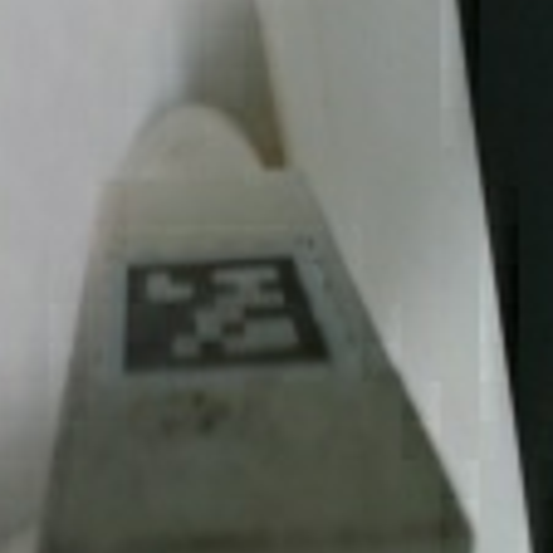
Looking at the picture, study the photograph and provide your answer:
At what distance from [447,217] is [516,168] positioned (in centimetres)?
3.5

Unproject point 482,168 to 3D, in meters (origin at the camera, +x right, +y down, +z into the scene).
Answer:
(0.039, -0.012, 0.155)

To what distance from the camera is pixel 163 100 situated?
0.466ft

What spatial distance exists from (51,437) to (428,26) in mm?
82

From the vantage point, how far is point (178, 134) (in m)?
0.136

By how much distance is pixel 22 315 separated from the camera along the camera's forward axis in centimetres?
14.4

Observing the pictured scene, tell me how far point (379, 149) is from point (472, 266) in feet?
0.062

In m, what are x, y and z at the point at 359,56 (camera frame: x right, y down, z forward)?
(0.013, -0.019, 0.121)

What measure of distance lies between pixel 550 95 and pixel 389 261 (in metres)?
0.048

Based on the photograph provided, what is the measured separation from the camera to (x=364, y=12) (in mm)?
120

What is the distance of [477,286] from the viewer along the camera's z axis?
0.423ft

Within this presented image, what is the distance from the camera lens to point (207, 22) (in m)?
0.141

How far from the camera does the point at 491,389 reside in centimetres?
13.2

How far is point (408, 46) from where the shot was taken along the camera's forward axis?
0.398ft

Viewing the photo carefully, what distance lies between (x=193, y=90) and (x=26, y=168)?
0.106ft

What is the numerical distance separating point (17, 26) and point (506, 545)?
0.326 feet

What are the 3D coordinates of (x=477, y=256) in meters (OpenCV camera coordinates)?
(0.031, -0.002, 0.128)

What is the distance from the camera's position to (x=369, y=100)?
122 mm
